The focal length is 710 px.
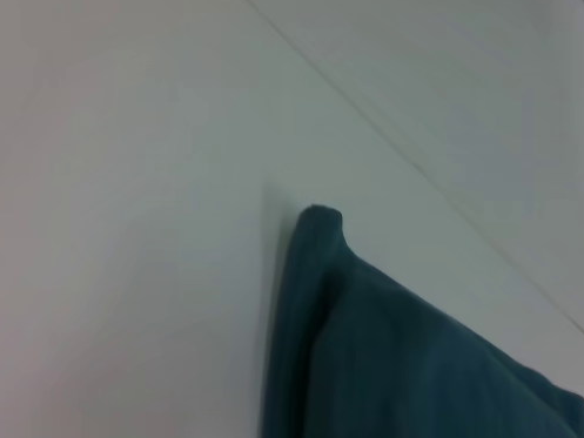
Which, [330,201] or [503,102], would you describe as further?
[503,102]

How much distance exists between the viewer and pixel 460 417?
231 millimetres

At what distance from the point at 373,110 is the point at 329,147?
5.2 centimetres

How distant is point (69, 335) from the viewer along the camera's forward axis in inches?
6.78

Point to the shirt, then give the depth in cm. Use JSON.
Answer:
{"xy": [425, 406], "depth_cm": 22.1}

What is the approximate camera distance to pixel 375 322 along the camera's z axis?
0.227 m

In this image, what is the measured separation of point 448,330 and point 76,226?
12.4cm

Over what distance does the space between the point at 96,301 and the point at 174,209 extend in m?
0.044

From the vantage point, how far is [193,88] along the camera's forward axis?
0.811 ft

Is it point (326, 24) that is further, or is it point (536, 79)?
point (536, 79)

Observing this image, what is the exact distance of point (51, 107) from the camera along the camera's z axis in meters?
0.198

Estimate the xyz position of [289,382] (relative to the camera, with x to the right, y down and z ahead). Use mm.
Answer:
(-1, 49, 212)

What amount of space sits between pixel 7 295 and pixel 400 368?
116 millimetres

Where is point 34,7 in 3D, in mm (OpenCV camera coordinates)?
(-74, -61, 209)

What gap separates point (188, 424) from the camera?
0.186m

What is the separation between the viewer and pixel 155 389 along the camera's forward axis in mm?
183

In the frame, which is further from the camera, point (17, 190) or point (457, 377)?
point (457, 377)

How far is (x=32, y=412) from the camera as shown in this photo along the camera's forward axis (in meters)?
0.158
